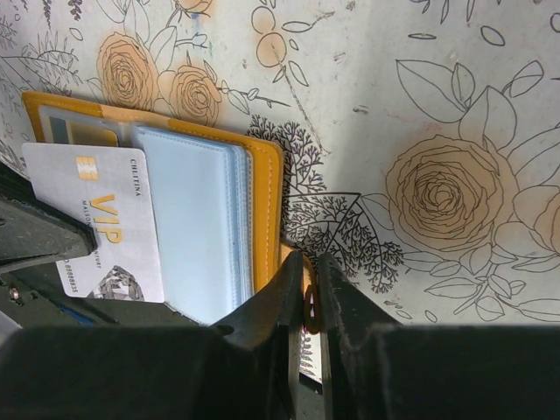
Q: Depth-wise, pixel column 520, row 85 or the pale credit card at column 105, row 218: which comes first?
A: Pixel column 520, row 85
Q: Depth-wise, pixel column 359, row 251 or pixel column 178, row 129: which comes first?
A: Pixel column 359, row 251
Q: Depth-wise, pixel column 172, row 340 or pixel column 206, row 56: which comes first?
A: Pixel column 172, row 340
